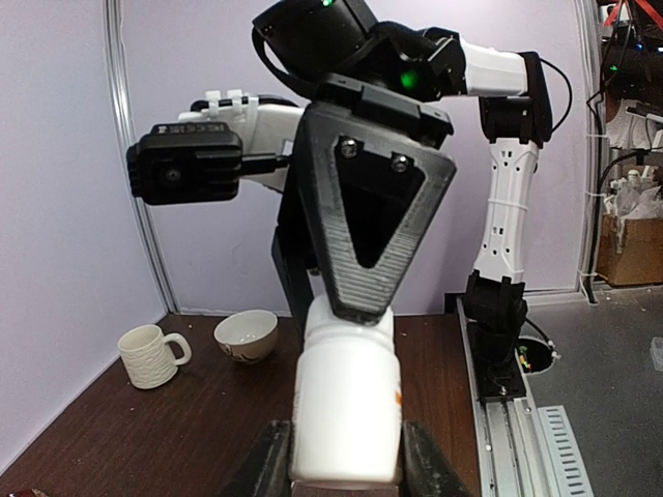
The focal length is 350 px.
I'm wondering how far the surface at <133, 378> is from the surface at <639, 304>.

100.2 cm

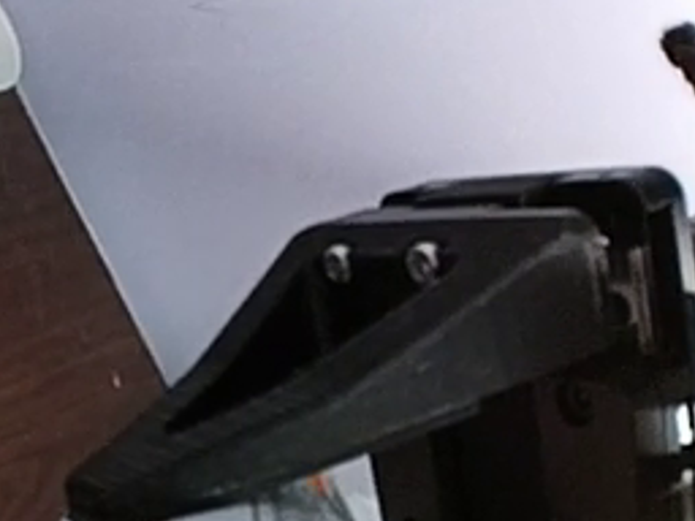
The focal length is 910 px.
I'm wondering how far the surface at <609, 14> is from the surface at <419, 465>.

57.5 cm

